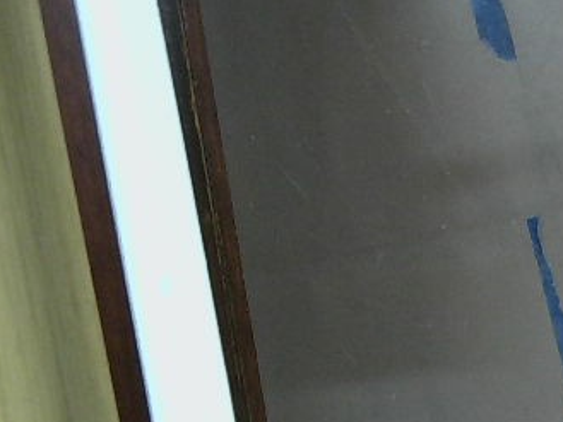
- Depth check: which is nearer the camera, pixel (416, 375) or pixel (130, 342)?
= pixel (130, 342)
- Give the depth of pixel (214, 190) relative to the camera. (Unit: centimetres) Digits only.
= 29.9
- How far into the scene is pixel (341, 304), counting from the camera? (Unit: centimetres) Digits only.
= 28.9
